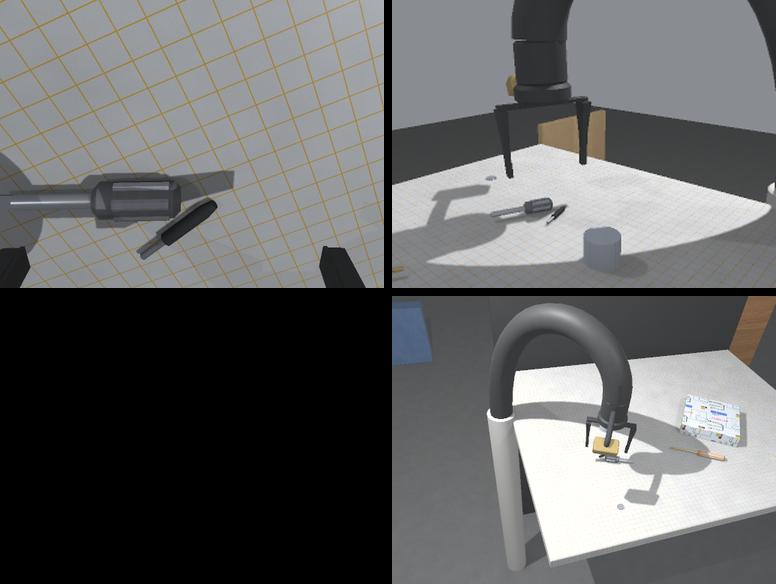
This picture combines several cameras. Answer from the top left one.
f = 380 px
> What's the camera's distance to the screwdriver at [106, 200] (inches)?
It's 6.8 in away.
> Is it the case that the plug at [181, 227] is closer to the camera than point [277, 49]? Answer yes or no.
no
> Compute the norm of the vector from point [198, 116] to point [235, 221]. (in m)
Roughly 0.065 m.
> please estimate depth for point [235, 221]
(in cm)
About 20.1 cm.
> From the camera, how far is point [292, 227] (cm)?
Roughly 20.3 cm from the viewpoint.
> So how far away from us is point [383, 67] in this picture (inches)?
6.2 in.
